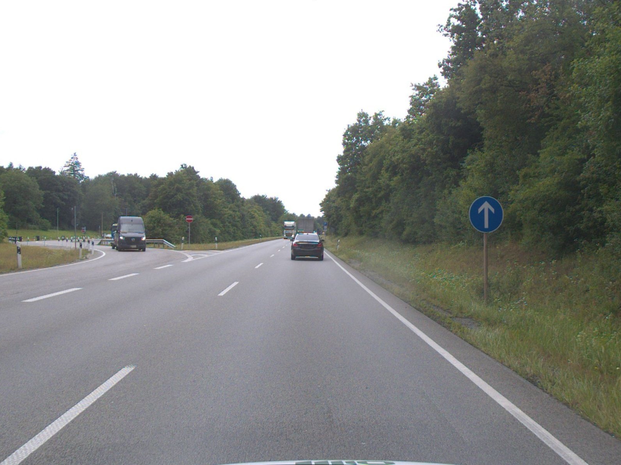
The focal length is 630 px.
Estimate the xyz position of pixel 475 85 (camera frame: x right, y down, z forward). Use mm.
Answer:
(5709, -4868, 21643)

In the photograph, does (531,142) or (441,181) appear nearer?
(531,142)

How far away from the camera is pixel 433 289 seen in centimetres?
1575

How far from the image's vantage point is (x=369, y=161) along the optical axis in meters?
54.2

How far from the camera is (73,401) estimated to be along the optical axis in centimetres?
551

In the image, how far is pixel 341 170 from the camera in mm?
66262

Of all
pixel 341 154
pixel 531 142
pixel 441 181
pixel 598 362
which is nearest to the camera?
pixel 598 362

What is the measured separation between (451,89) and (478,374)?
18047mm

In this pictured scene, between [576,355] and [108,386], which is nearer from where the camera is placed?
[108,386]

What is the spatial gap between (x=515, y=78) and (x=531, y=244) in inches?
192

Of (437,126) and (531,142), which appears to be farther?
(437,126)

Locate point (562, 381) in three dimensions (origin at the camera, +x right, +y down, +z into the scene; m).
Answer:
(2.46, 1.38, 6.10)

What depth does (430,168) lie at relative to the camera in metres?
33.0

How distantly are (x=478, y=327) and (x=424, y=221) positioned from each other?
90.7 feet

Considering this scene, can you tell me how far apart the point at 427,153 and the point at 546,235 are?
16310 millimetres

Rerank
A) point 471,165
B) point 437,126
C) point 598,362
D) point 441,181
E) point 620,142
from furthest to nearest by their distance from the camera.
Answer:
point 437,126
point 441,181
point 471,165
point 620,142
point 598,362

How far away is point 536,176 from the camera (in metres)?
17.6

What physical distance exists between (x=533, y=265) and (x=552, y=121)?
21.0 ft

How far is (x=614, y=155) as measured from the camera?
41.7 feet

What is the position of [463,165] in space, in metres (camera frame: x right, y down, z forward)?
(7.27, -3.05, 29.76)

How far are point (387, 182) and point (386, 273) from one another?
26.5 metres

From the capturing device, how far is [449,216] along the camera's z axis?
3043 cm

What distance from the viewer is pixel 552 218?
668 inches
